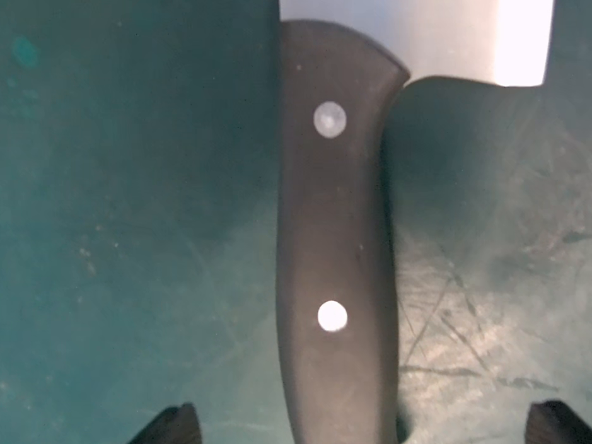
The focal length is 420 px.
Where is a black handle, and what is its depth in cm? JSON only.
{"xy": [343, 79], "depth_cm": 10.1}
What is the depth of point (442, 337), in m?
0.128
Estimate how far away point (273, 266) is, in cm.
12.9
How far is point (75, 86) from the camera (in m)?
0.124
